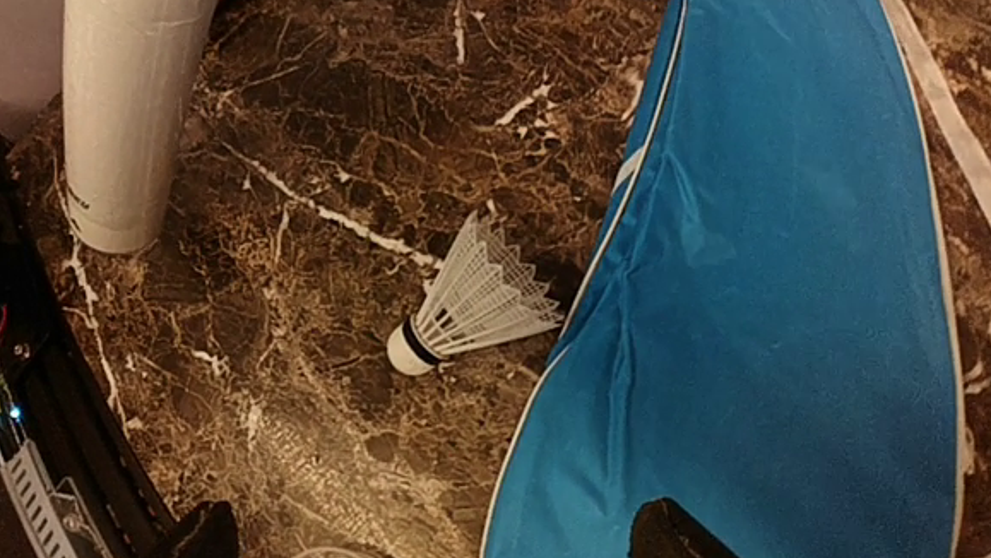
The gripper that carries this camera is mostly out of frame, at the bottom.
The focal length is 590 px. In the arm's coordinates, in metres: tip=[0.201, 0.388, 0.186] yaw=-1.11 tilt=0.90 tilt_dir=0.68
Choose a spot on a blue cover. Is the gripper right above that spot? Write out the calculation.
Blue cover: pixel (753, 367)
Going straight down, the gripper lands at: (537, 506)
Offset right in the picture ≈ 0.100 m
Offset up in the picture ≈ 0.052 m
Picture right, in the arm's axes = (cos(yaw), sin(yaw)) = (cos(-1.11), sin(-1.11)) = (0.445, -0.896)
Picture up, in the arm's axes = (-sin(yaw), cos(yaw)) = (0.896, 0.445)
Move = offset right · picture right + offset up · picture up = 0.100 · (0.445, -0.896) + 0.052 · (0.896, 0.445) = (0.091, -0.066) m
New position = tip + move = (0.201, 0.388) + (0.091, -0.066) = (0.292, 0.322) m
Distance to move = √(0.091² + (-0.066)²) = 0.112 m
Lined up (within 0.02 m)? 0.112 ≥ 0.02, so no
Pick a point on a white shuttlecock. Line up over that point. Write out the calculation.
White shuttlecock: pixel (485, 298)
Going straight down, the gripper lands at: (537, 506)
Offset right in the picture ≈ -0.014 m
Offset up in the picture ≈ 0.087 m
Picture right, in the arm's axes = (cos(yaw), sin(yaw)) = (cos(-1.11), sin(-1.11)) = (0.445, -0.896)
Picture up, in the arm's axes = (-sin(yaw), cos(yaw)) = (0.896, 0.445)
Move = offset right · picture right + offset up · picture up = -0.014 · (0.445, -0.896) + 0.087 · (0.896, 0.445) = (0.072, 0.051) m
New position = tip + move = (0.201, 0.388) + (0.072, 0.051) = (0.273, 0.439) m
Distance to move = √(0.072² + 0.051²) = 0.088 m
Lined up already (within 0.02 m)? 0.088 ≥ 0.02, so no
